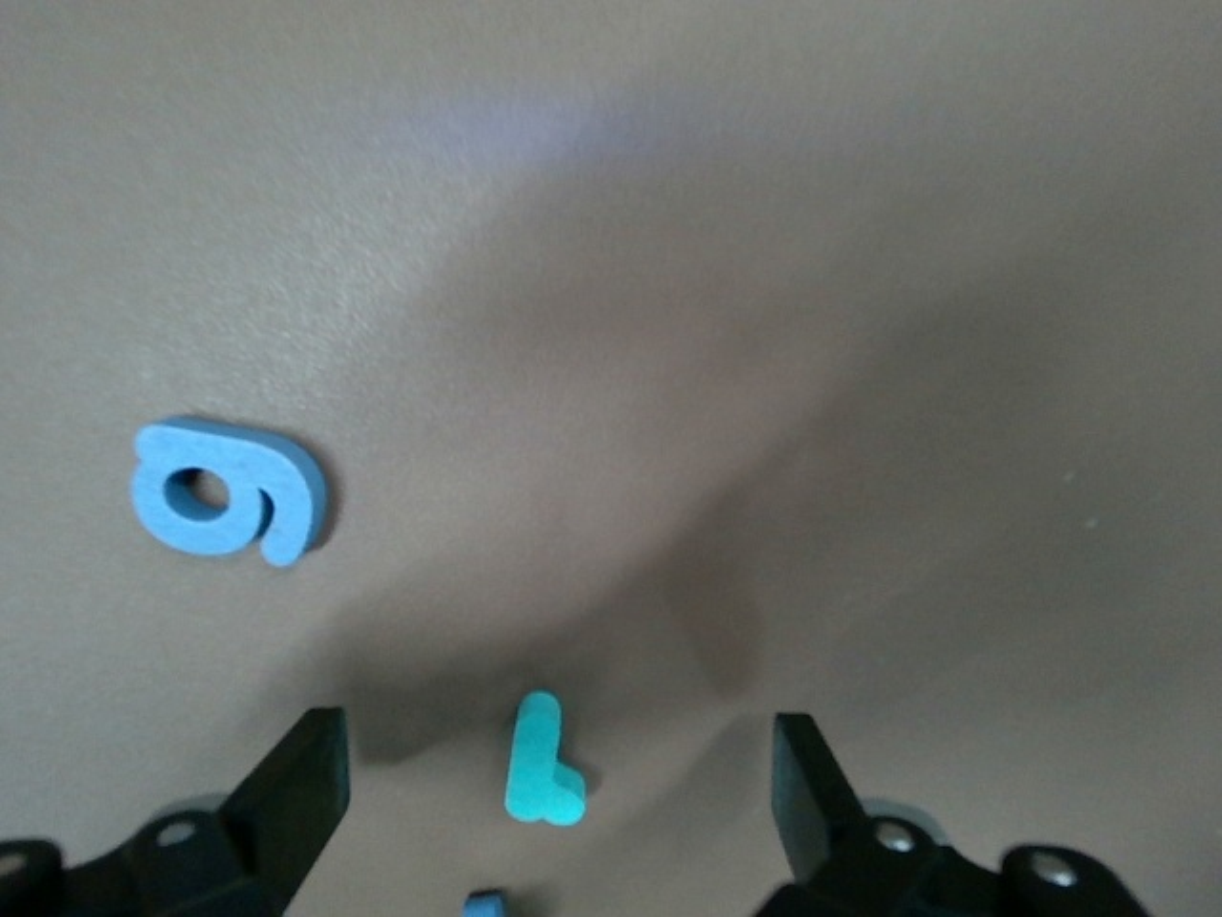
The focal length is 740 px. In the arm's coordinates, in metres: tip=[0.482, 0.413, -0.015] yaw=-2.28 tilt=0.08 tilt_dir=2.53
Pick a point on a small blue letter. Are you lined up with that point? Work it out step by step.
Small blue letter: at (273, 478)
Spot straight below the gripper: (566, 730)
Error right in the picture ≈ -0.053 m
Error up in the picture ≈ 0.061 m
Picture right, in the arm's axes = (cos(yaw), sin(yaw)) = (cos(-2.28), sin(-2.28)) = (-0.651, -0.759)
Picture up, in the arm's axes = (-sin(yaw), cos(yaw)) = (0.759, -0.651)
Move = error right · picture right + error up · picture up = -0.053 · (-0.651, -0.759) + 0.061 · (0.759, -0.651) = (0.081, 0.001) m
New position = tip + move = (0.482, 0.413) + (0.081, 0.001) = (0.563, 0.414) m
Distance to move = √(0.081² + 0.001²) = 0.081 m
Lined up (within 0.02 m)? 0.081 ≥ 0.02, so no
